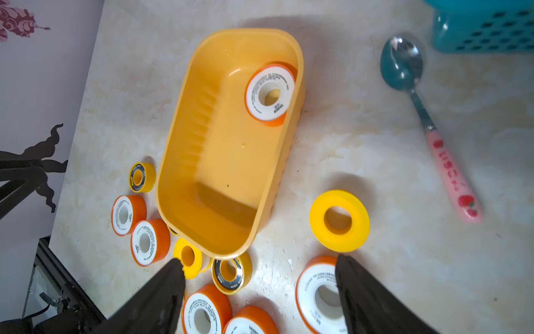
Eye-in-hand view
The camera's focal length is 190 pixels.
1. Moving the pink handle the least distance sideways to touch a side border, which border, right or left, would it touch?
right
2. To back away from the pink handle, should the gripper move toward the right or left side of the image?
left
